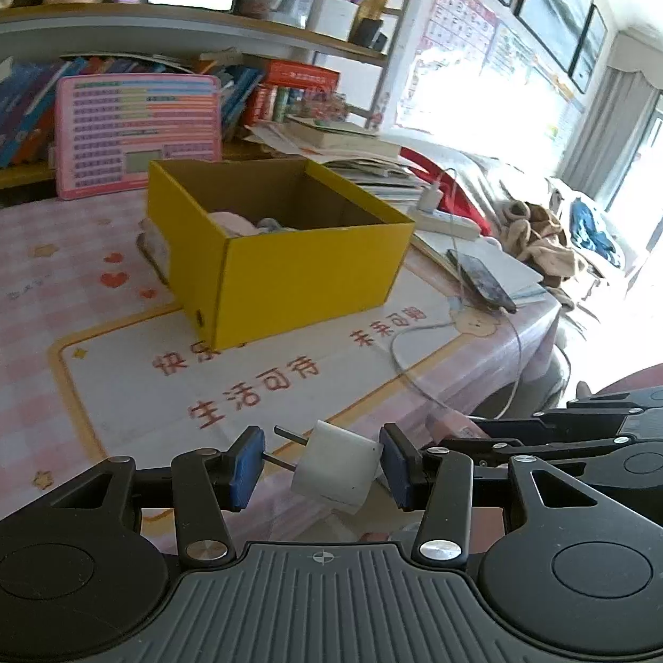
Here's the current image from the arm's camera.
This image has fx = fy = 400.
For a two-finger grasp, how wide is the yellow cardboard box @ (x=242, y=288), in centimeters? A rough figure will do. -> Approx. 27 centimetres.
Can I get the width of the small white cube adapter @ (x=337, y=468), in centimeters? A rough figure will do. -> Approx. 3 centimetres.
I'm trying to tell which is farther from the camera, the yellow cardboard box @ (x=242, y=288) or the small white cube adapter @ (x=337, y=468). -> The yellow cardboard box.
